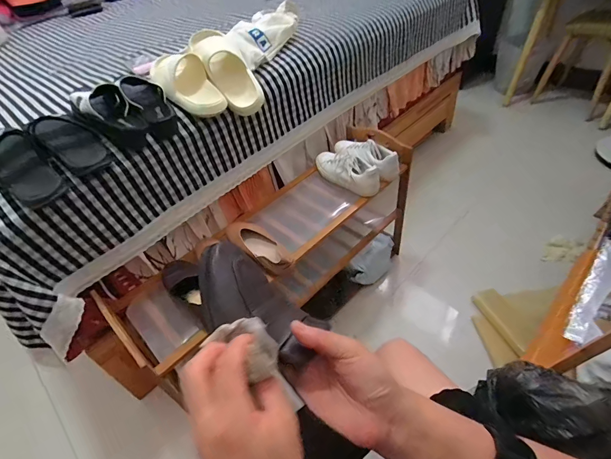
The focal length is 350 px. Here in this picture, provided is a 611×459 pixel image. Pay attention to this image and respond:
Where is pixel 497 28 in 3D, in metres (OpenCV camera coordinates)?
(1.216, -1.270, 2.193)

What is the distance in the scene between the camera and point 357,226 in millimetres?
1170

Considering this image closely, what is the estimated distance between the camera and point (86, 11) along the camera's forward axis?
164.4 centimetres

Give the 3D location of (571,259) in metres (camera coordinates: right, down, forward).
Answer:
(1.000, 0.114, 1.304)

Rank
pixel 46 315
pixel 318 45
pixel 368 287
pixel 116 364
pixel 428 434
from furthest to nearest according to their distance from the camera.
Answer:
pixel 368 287 → pixel 318 45 → pixel 116 364 → pixel 46 315 → pixel 428 434

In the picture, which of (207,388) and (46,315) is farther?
(46,315)

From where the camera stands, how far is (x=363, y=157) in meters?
1.033

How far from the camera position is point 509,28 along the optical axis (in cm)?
205.3

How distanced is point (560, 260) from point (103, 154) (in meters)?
1.527

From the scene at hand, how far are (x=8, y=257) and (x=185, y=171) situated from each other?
0.378m

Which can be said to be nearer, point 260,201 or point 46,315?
point 46,315

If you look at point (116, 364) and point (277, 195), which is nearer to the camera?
point (116, 364)

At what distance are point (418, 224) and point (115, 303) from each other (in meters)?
1.724

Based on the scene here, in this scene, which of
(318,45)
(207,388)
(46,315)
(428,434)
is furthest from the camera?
(318,45)

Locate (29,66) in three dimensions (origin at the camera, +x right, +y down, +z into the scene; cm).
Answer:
(-96.7, -57.2, 121.5)

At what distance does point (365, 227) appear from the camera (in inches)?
46.79

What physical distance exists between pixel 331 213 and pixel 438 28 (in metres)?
0.955

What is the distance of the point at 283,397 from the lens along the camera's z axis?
0.263 m

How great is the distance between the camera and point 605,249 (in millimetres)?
908

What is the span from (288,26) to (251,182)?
456 millimetres

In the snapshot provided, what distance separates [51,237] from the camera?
2.233ft

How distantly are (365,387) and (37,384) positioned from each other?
4.284ft

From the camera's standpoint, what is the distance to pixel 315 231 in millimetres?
893
